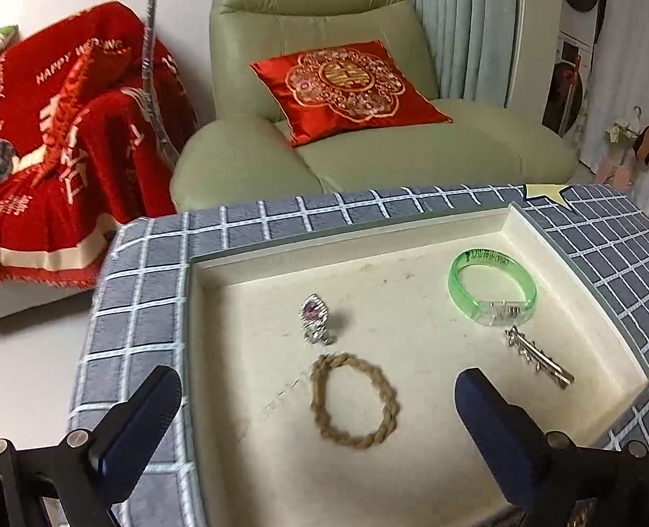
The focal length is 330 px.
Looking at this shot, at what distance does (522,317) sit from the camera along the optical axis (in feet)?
0.676

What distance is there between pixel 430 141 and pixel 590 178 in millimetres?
1964

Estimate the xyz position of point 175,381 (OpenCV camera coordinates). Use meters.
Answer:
(-0.052, 0.041, 0.100)

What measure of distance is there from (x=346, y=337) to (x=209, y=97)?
4.731ft

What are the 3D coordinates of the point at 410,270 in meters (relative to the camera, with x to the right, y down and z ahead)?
(0.069, 0.005, 0.254)

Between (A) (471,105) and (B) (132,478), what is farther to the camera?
(A) (471,105)

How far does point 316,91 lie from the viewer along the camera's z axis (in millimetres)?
723

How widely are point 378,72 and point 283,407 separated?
0.868 meters

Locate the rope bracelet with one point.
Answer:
(356, 403)

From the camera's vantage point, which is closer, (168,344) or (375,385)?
(375,385)

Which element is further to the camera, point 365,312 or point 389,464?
point 365,312

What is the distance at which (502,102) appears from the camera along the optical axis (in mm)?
961

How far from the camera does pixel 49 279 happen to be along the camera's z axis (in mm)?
637

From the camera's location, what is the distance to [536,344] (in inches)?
7.85

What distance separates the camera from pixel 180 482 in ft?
0.459

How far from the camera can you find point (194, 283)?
0.707ft

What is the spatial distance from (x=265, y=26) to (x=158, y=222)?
0.891 metres

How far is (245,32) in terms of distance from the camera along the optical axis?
2.703 feet
